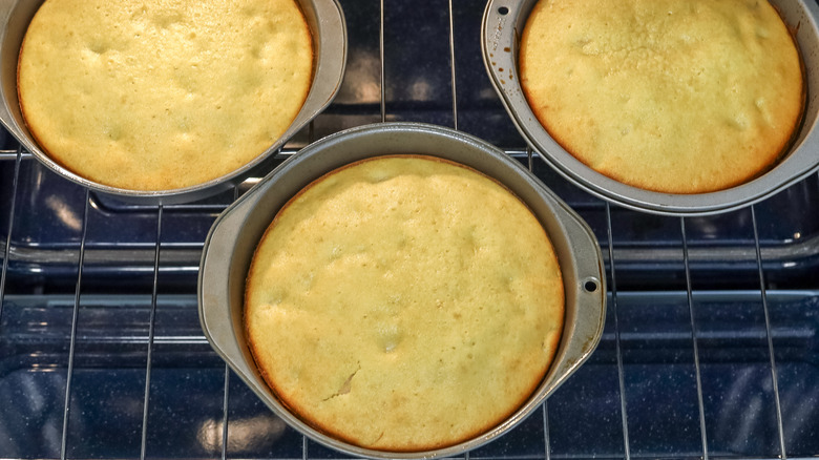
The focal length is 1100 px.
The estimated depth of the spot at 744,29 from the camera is 82 cm.
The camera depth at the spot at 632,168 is 78 cm.
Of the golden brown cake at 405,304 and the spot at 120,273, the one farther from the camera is the spot at 120,273.
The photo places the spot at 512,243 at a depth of 77 cm.
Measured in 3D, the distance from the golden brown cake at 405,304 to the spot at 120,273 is 29 cm.
